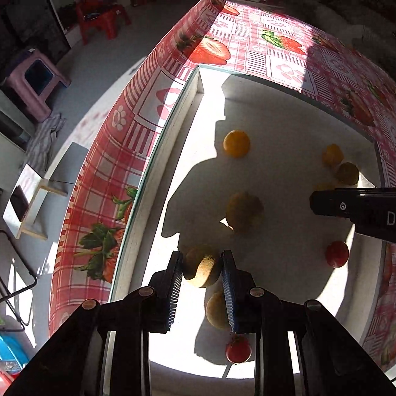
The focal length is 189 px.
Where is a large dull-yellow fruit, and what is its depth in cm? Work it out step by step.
Location: (244, 211)
Edge pixels: (228, 225), (257, 197)
Apparent size = √((257 - 228)² + (225 - 197)²) = 40 px
Real size ≈ 2.7 cm
Distance = focal length · real size / apparent size = 189 · 2.7 / 40 = 12.8 cm
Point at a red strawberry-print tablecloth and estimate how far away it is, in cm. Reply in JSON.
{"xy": [277, 61], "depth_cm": 19.4}
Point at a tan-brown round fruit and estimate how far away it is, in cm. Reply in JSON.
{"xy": [200, 268], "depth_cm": 10.8}
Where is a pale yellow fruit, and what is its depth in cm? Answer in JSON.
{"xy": [216, 310], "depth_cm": 10.3}
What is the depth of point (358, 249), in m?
0.136
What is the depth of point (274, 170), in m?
0.148
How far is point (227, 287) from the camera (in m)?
0.089
